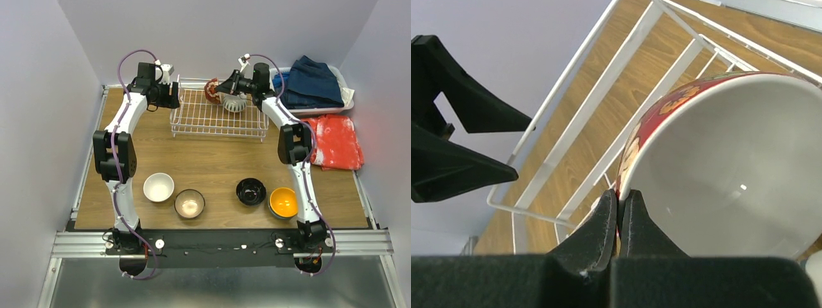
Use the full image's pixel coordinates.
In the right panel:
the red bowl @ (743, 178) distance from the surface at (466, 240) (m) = 0.837
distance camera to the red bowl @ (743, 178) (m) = 0.189
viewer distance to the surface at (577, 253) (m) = 0.080
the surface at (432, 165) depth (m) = 0.275
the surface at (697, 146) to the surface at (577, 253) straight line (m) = 0.119
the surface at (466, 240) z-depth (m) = 0.856
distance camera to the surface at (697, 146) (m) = 0.181
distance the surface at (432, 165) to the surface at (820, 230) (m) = 0.283
